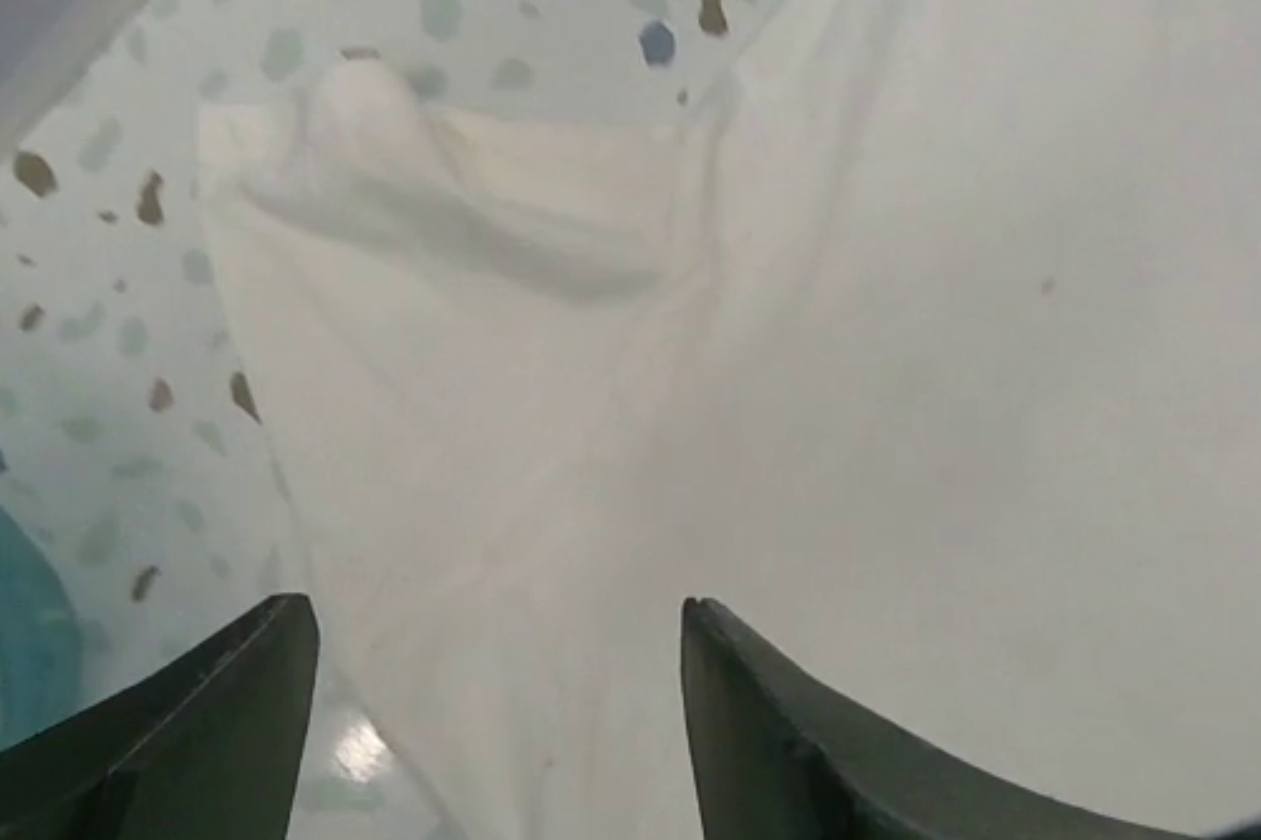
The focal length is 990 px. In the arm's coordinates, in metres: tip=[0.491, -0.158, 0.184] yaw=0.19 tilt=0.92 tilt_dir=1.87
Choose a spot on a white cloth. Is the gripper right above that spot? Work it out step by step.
White cloth: pixel (926, 356)
Where the gripper would land: (587, 564)
Error right in the picture: about 0.110 m
Error up in the picture: about 0.067 m
Picture right, in the arm's axes = (cos(yaw), sin(yaw)) = (cos(0.19), sin(0.19)) = (0.982, 0.189)
Picture up, in the arm's axes = (-sin(yaw), cos(yaw)) = (-0.189, 0.982)
Move = error right * picture right + error up * picture up = 0.110 * (0.982, 0.189) + 0.067 * (-0.189, 0.982) = (0.095, 0.087) m
New position = tip + move = (0.491, -0.158) + (0.095, 0.087) = (0.586, -0.071) m
Distance to move = sqrt(0.095^2 + 0.087^2) = 0.129 m
Lined up (within 0.02 m)? 0.129 >= 0.02, so no
